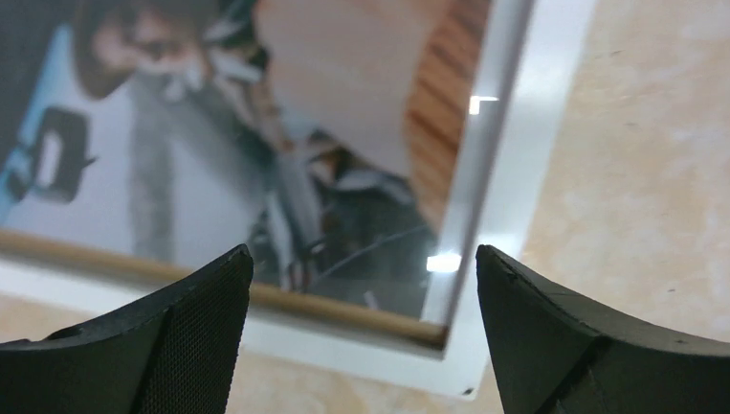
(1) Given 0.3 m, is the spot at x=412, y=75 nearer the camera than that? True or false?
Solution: true
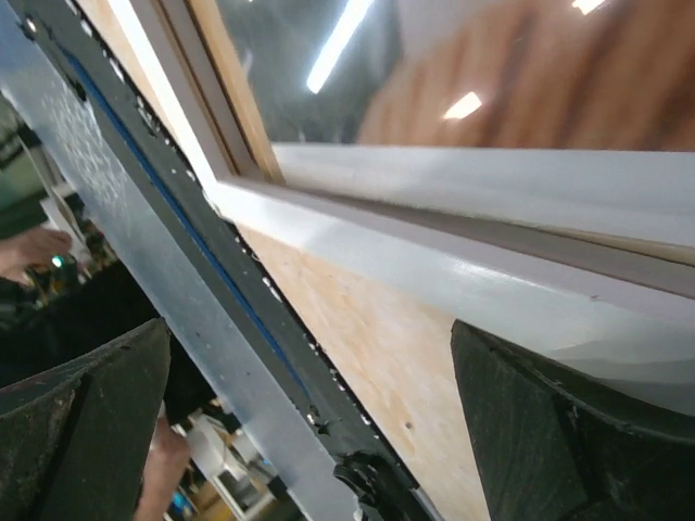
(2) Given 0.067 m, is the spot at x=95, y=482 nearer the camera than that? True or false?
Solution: false
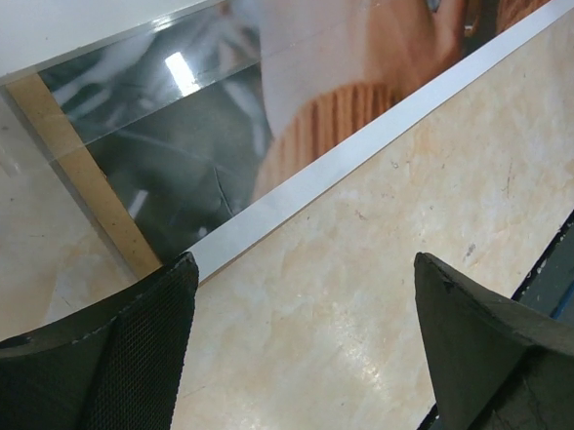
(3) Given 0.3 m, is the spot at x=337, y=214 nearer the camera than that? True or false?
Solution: true
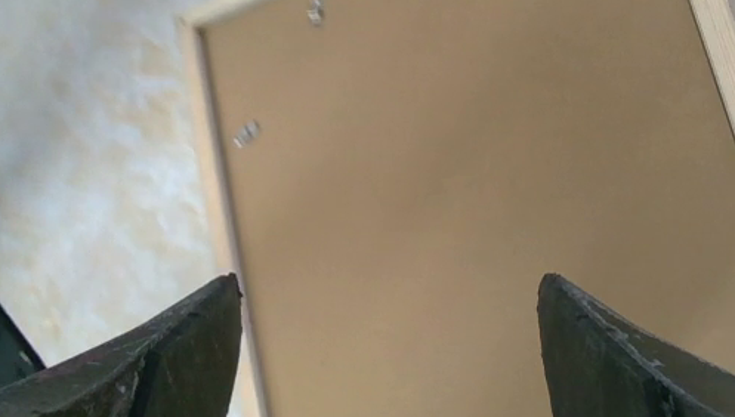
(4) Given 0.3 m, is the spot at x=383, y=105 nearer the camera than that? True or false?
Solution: false
